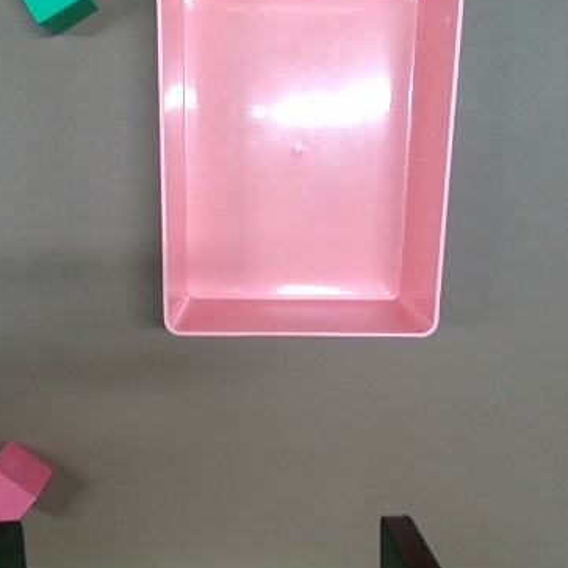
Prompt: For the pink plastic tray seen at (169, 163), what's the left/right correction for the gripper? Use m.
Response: 0.049 left

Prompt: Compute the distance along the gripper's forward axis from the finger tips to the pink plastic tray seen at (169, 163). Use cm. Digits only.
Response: 38.0

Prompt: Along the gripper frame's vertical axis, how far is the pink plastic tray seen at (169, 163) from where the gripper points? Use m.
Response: 0.140 up

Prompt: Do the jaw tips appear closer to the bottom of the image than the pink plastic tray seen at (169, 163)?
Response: yes

